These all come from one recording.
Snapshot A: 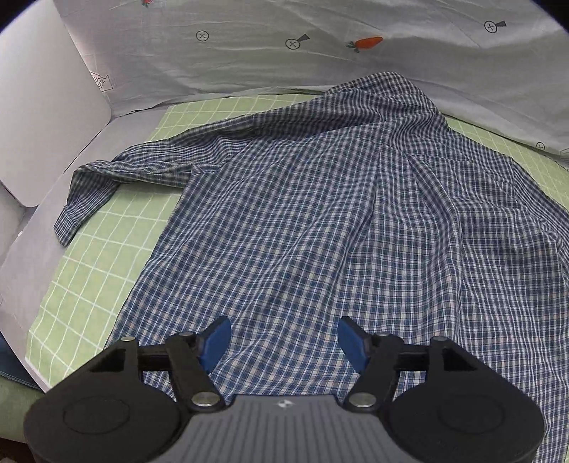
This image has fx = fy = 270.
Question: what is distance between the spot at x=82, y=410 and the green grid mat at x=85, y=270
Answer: 345 mm

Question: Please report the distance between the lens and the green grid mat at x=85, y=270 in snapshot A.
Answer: 301 mm

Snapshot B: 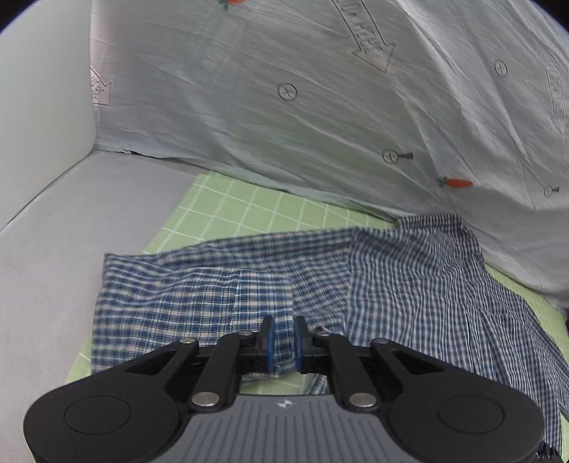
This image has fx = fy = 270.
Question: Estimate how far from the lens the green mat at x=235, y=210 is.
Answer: 386 mm

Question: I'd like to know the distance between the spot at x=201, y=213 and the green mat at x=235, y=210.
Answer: 50 mm

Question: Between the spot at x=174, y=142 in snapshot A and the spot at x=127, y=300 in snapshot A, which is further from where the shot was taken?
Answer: the spot at x=174, y=142 in snapshot A

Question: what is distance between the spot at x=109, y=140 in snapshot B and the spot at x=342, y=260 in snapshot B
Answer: 512 mm

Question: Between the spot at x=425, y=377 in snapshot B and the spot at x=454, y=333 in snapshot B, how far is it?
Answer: 336 mm

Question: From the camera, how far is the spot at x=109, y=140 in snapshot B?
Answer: 425 mm

